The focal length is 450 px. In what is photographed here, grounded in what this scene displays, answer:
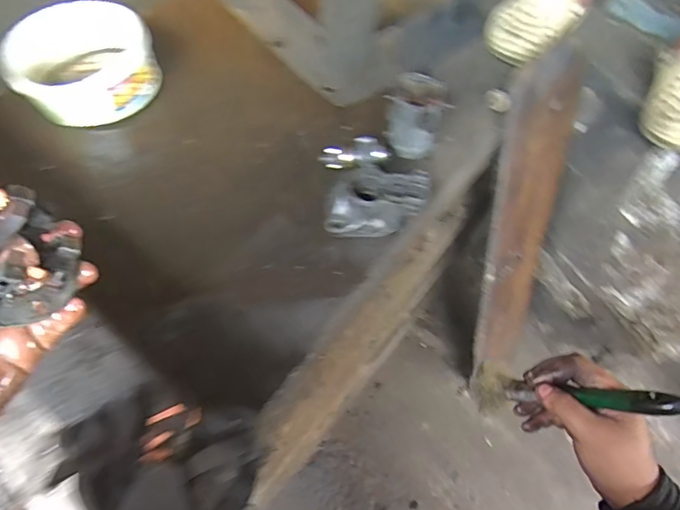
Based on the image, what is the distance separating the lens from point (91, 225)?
634mm

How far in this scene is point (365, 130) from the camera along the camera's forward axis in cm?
74.9

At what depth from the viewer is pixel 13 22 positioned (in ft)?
2.28

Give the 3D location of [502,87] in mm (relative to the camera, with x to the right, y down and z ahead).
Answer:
(265, -273, 723)

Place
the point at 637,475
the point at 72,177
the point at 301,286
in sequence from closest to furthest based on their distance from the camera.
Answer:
1. the point at 637,475
2. the point at 301,286
3. the point at 72,177

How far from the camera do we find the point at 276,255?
0.63 metres

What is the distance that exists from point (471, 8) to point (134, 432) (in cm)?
88.5

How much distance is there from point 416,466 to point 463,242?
69.2 centimetres

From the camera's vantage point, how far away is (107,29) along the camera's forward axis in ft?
2.36

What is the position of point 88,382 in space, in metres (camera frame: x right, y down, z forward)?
(-0.228, 0.116, 0.413)

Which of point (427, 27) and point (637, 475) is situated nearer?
point (637, 475)

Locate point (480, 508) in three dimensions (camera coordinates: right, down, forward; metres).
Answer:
(0.374, 0.674, 1.178)

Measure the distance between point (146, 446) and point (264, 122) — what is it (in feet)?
1.85

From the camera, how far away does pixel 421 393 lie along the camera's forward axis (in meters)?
1.31

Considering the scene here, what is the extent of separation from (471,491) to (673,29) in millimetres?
1154

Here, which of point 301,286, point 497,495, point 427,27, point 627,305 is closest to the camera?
point 301,286

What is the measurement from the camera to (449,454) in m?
1.23

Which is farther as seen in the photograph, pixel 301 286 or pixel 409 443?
pixel 409 443

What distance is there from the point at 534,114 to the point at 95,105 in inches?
28.75

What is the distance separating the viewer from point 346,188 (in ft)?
2.09

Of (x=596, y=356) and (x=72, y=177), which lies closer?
(x=72, y=177)

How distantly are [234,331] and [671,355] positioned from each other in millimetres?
993

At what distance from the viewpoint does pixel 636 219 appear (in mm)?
917
